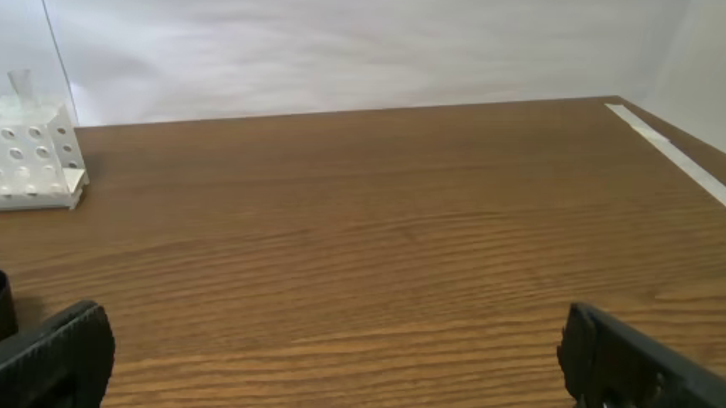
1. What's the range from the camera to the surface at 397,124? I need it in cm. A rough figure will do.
61
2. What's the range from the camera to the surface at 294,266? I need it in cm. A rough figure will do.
37
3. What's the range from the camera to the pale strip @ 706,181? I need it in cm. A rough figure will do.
52
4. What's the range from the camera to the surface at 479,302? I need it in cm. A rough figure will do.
35
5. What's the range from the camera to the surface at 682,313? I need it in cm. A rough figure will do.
35
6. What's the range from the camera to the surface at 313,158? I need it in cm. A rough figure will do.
52
